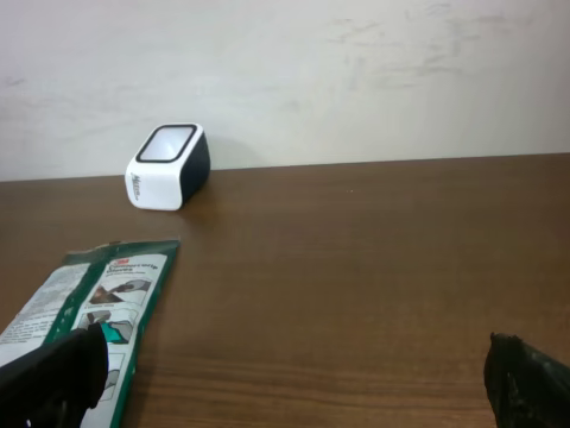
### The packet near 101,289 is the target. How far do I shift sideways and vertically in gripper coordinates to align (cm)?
Move the gripper 18.0 cm to the left and 15.0 cm down.

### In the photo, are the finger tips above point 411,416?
Yes.

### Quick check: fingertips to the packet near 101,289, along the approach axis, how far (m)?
Still 0.232 m.

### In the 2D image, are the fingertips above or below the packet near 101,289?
The fingertips appear below the packet near 101,289 in the 2D image.

